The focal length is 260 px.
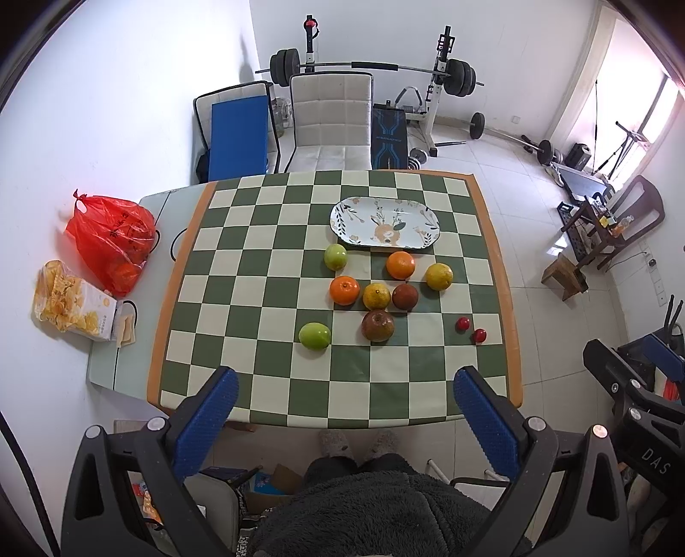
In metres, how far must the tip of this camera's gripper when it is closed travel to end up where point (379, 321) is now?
0.380

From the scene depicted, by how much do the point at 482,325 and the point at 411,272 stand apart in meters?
0.211

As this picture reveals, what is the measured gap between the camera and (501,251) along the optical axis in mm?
1501

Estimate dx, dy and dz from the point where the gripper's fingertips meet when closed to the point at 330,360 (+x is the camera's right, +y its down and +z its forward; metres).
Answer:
(-0.028, 0.111, 0.393)

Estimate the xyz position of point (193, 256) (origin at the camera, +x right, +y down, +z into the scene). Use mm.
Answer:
(-409, -90, 629)

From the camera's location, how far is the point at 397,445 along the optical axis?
1016 mm

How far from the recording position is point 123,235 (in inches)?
20.67

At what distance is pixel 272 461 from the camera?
3.268ft

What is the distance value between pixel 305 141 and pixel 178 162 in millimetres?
669

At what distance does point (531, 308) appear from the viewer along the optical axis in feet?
4.369

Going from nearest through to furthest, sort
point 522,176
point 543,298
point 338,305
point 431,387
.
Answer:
point 431,387, point 338,305, point 543,298, point 522,176

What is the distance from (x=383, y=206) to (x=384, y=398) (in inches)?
18.73

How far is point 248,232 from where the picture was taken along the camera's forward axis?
0.657 metres

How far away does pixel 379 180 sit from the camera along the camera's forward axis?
73.4cm

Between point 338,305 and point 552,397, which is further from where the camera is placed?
point 552,397

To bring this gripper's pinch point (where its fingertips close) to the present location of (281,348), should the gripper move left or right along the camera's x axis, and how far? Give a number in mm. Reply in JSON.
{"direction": "left", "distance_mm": 131}

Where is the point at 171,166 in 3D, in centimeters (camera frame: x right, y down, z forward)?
(-77.9, -55.3, 90.1)

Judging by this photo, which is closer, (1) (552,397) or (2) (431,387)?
(2) (431,387)

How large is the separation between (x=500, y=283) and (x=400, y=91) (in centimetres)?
214.0

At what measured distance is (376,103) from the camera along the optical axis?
6.268 feet

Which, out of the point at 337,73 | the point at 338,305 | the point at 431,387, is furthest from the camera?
the point at 337,73

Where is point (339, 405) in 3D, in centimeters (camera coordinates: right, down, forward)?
(-0.9, 23.0, 48.5)

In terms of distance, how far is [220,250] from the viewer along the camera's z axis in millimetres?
636

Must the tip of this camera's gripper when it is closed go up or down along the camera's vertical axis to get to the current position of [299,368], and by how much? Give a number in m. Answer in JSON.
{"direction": "down", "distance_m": 0.127}

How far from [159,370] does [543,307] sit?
192.5cm

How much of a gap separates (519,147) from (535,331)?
7.010 ft

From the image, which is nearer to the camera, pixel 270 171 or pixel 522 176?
pixel 270 171
